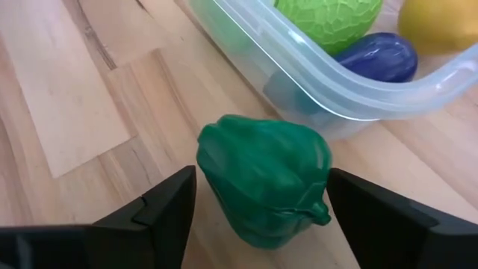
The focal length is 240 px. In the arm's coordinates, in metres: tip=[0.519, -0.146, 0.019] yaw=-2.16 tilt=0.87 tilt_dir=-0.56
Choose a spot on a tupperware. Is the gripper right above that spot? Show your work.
Tupperware: at (323, 97)
Going straight down, the gripper lands at: (260, 177)
Gap right in the image ≈ 0.016 m
Gap up in the image ≈ 0.008 m
Image right, in the arm's axes = (cos(yaw), sin(yaw)) = (cos(-2.16), sin(-2.16)) = (-0.556, -0.831)
Image up, in the arm's axes = (-sin(yaw), cos(yaw)) = (0.831, -0.556)
Move = gap right * image right + gap up * image up = 0.016 * (-0.556, -0.831) + 0.008 * (0.831, -0.556) = (-0.002, -0.018) m
Goal = tip + move = (0.519, -0.146) + (-0.002, -0.018) = (0.517, -0.164) m
Distance to move = sqrt((-0.002)^2 + (-0.018)^2) = 0.018 m
Lined up (within 0.02 m)? 0.018 < 0.02, so yes
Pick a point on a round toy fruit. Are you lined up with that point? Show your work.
Round toy fruit: at (334, 21)
Going straight down, the gripper lands at: (260, 177)
Gap right in the image ≈ 0.037 m
Gap up in the image ≈ 0.069 m
Image right, in the arm's axes = (cos(yaw), sin(yaw)) = (cos(-2.16), sin(-2.16)) = (-0.556, -0.831)
Image up, in the arm's axes = (-sin(yaw), cos(yaw)) = (0.831, -0.556)
Move = gap right * image right + gap up * image up = 0.037 * (-0.556, -0.831) + 0.069 * (0.831, -0.556) = (0.037, -0.069) m
Goal = tip + move = (0.519, -0.146) + (0.037, -0.069) = (0.556, -0.215) m
Distance to move = sqrt(0.037^2 + (-0.069)^2) = 0.078 m
Lined up (within 0.02 m)? 0.078 >= 0.02, so no
